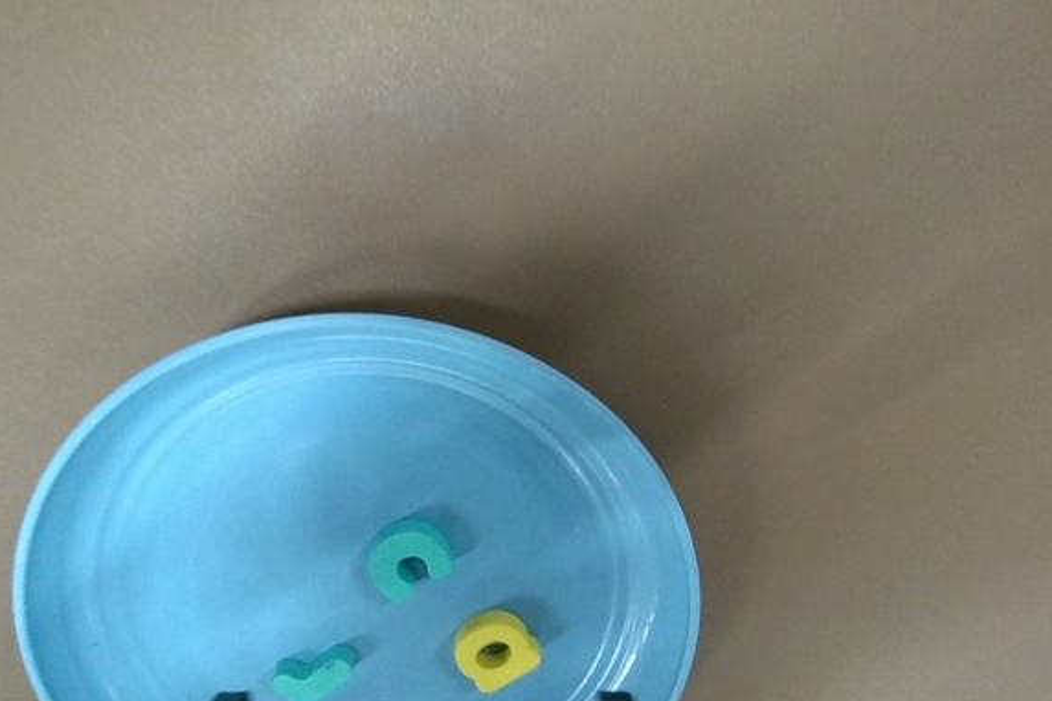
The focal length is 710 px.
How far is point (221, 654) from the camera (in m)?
0.231
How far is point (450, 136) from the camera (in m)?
0.182
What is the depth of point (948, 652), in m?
0.256
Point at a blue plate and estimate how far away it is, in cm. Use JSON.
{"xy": [173, 478], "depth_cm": 20.7}
